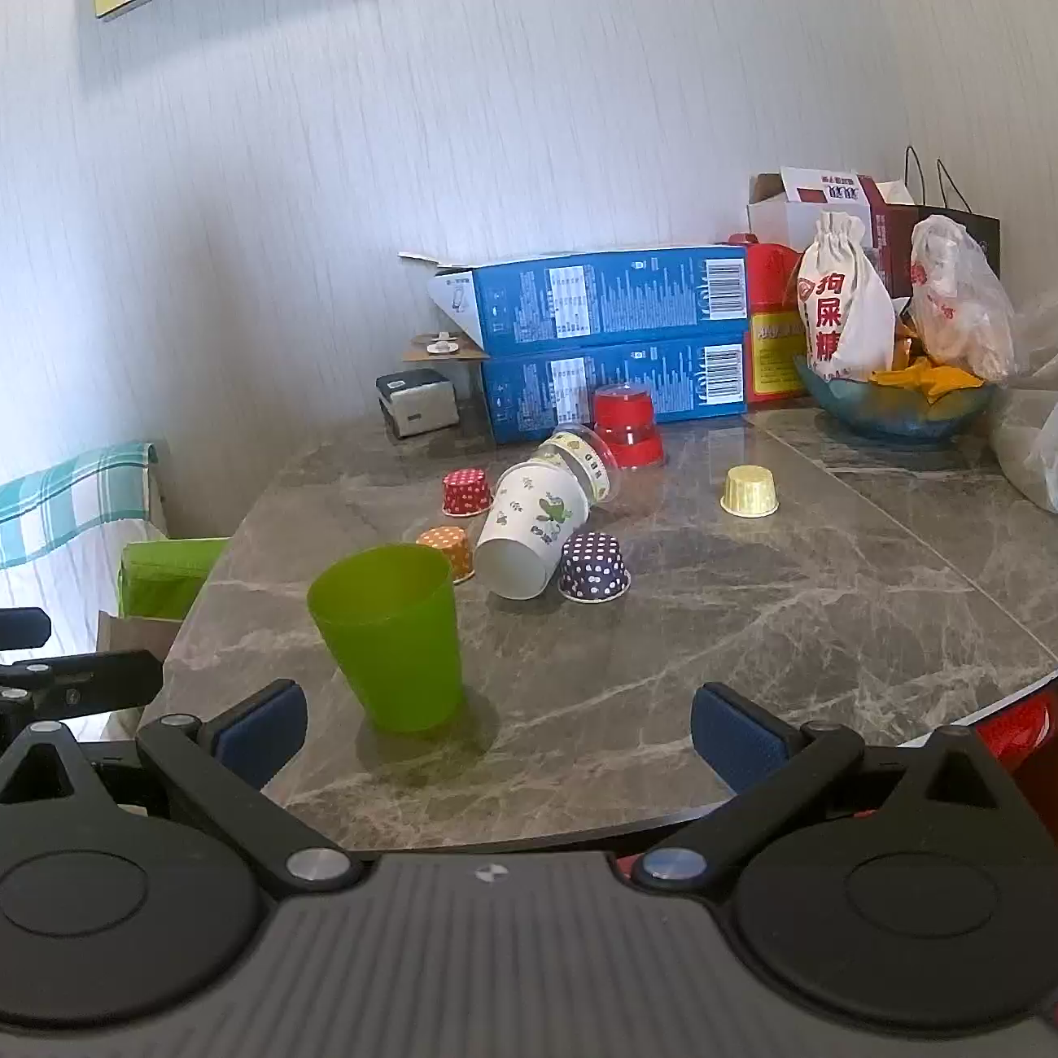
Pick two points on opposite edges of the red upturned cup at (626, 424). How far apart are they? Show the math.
True size: about 7.9 cm
Edges: (620, 386), (634, 467)
Apparent size = sqrt((634 - 620)^2 + (467 - 386)^2) = 82 px
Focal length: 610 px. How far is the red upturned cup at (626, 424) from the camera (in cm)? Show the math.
Distance from the camera = focal length * true size / apparent size = 610 * 7.9 / 82 = 58.8 cm
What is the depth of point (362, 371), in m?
0.884
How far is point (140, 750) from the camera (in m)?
0.077
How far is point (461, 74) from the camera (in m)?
0.692
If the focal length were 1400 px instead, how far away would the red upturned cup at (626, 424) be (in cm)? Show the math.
Distance from the camera = focal length * true size / apparent size = 1400 * 7.9 / 82 = 134.9 cm
